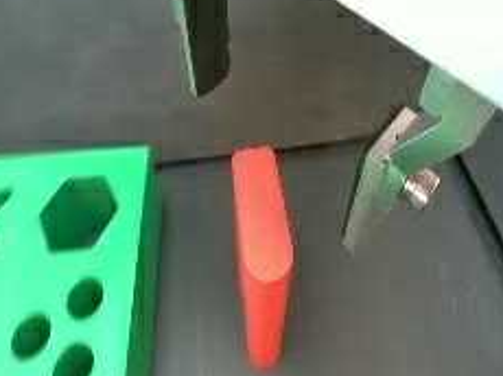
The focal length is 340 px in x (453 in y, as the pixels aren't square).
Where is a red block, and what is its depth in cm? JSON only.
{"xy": [265, 254], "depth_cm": 16.2}
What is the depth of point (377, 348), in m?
0.24
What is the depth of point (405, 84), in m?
0.32
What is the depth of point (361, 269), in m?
0.27
